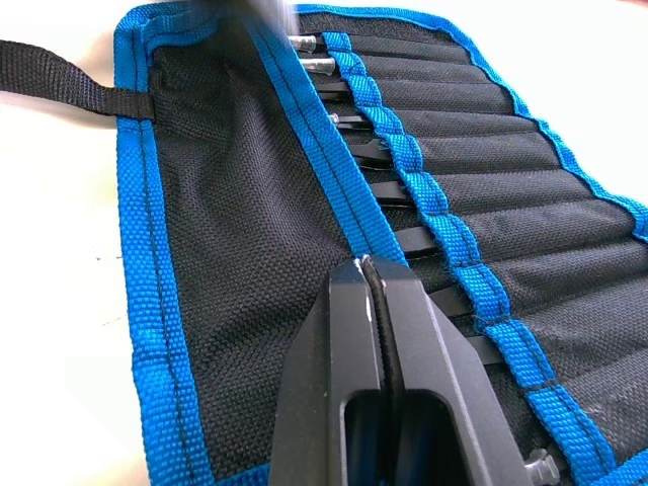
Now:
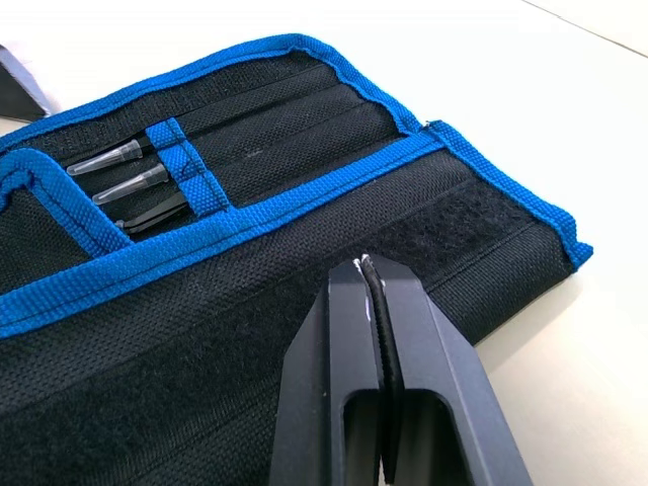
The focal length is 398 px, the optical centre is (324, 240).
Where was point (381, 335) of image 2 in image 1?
on the gripper
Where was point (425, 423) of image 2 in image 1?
on the gripper
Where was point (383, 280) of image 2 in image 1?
on the gripper
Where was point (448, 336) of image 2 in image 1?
on the gripper
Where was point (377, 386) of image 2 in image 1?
on the gripper
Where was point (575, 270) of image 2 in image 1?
out of view
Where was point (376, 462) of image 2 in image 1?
on the gripper
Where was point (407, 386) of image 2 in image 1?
on the gripper
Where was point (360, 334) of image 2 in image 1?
on the gripper
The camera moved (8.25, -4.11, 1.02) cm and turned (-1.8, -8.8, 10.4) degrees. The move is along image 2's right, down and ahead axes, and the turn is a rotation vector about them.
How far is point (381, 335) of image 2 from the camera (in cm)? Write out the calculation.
Match in image 1: it moves with the camera, so can't triangulate
Depth ~ 6.5 cm
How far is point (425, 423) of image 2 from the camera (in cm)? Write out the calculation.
Match in image 1: it moves with the camera, so can't triangulate
Depth ~ 5.6 cm
